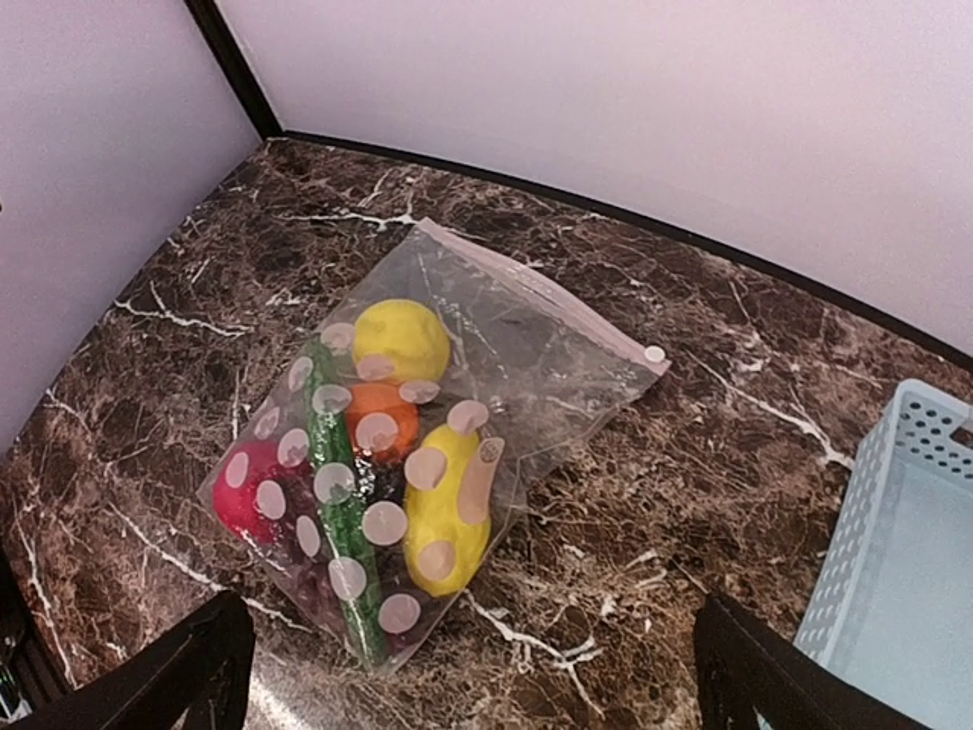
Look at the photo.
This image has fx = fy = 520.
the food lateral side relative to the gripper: Left
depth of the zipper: 460 mm
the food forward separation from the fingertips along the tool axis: 289 mm
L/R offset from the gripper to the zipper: 59 mm right
